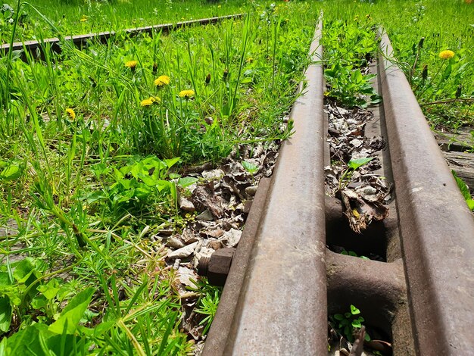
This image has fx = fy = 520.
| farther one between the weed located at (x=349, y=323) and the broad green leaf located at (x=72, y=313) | The weed. |
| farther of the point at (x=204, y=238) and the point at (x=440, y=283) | The point at (x=204, y=238). |
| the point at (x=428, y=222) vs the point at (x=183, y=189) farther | The point at (x=183, y=189). |
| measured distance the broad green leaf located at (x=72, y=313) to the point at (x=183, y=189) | 368 mm. |
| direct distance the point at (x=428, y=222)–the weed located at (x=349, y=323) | 145 mm. |
